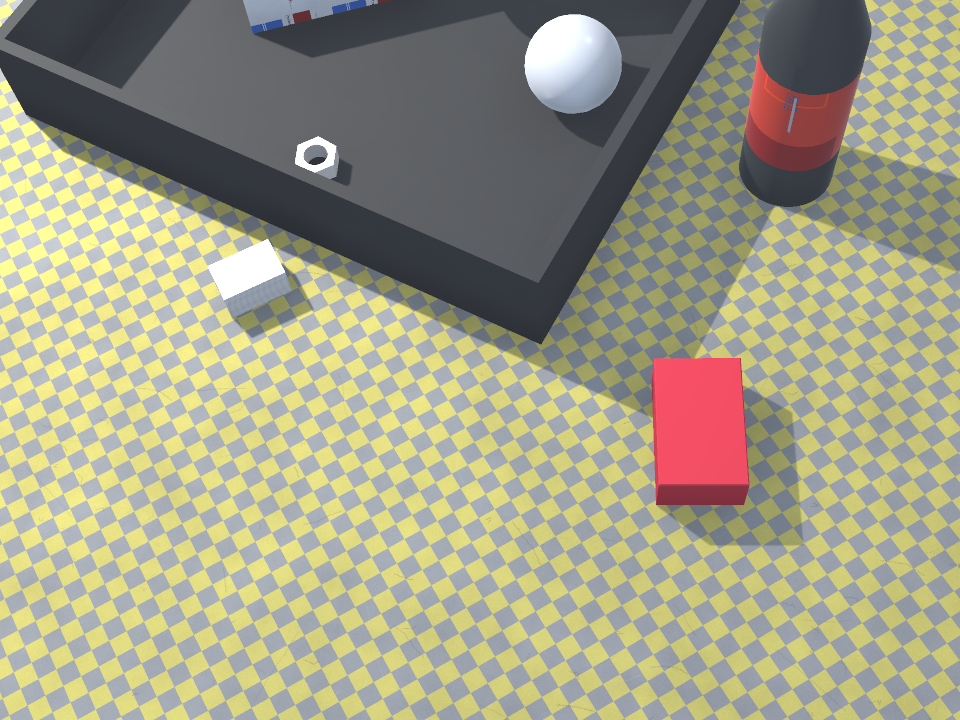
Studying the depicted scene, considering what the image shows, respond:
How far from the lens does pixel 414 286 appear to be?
90.1 cm

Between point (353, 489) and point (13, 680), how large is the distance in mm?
218

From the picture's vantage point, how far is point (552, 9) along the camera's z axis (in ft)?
3.268

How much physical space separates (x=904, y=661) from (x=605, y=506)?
18.4cm

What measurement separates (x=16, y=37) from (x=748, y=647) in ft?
1.965

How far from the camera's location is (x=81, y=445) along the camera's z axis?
866mm

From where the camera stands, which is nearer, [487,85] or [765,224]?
[765,224]

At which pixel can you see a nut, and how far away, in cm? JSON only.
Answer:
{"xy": [318, 150], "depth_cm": 94.4}

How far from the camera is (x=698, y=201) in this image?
92.0cm

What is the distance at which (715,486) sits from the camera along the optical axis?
2.620 ft

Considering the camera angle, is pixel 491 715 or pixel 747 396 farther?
pixel 747 396

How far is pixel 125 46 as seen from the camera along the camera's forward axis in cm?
100.4

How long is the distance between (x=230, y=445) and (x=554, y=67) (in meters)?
0.312

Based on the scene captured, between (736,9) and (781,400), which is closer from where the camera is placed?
(781,400)

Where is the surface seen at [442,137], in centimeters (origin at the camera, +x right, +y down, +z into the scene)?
(-2.5, -14.8, 95.2)

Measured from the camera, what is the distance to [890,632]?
0.784 metres

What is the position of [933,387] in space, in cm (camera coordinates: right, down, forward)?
(27.0, 1.6, 85.0)

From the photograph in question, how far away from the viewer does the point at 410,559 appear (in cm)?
82.0
